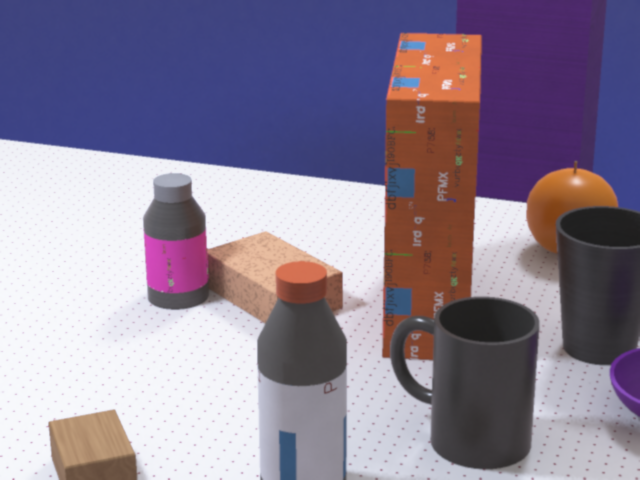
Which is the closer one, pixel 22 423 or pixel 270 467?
pixel 270 467

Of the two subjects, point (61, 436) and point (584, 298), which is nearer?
point (61, 436)

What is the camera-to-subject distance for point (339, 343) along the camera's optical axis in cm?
82.0

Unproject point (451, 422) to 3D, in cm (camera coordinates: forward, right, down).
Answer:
(89.1, 8.4, 11.7)

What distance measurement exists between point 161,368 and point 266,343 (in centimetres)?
21.8

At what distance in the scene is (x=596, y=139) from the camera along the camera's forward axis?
3290 millimetres

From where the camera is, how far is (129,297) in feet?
3.68

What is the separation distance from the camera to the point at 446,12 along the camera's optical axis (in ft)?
14.25

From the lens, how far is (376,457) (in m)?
0.91

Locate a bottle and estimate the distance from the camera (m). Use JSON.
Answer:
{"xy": [302, 381], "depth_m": 0.813}

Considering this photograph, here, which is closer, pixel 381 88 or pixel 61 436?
pixel 61 436

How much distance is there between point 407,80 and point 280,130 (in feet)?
7.82

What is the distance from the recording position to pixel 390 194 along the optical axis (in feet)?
3.20

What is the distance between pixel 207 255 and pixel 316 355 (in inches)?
12.58

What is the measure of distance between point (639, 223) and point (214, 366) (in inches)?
12.96

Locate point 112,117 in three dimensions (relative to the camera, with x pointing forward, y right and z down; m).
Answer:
(3.448, -0.513, -0.303)

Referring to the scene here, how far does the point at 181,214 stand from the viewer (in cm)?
107.6

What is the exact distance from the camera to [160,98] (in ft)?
11.75
